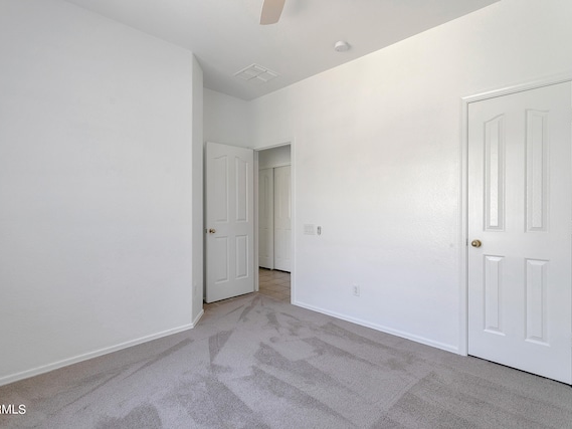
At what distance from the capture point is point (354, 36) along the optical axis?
2762 mm

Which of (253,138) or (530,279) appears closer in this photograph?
(530,279)

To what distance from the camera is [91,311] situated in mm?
2408

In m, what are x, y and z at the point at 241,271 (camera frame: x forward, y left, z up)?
(4.23, 0.65, -0.84)

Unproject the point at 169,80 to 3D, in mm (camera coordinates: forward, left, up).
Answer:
(2881, 1170, 1335)

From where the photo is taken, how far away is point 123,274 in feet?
8.49

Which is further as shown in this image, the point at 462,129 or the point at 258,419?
the point at 462,129

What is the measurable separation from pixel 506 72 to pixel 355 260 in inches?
81.6

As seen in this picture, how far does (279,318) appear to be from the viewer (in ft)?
10.8

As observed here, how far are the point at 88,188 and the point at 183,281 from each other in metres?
1.25

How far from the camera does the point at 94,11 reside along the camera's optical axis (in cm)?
239

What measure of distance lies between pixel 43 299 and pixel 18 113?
1.40 m

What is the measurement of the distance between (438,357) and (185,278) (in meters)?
2.44

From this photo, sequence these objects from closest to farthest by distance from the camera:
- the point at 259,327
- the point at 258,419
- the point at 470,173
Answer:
the point at 258,419
the point at 470,173
the point at 259,327

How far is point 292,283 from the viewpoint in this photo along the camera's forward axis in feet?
12.6

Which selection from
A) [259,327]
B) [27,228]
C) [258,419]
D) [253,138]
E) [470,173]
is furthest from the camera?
[253,138]

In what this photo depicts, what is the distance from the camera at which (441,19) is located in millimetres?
2545

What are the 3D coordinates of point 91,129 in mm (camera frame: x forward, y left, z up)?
(2399, 1636, 717)

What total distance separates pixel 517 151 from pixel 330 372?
221 centimetres

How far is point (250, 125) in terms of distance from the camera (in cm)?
436

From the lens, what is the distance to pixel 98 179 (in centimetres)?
244

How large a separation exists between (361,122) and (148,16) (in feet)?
7.26
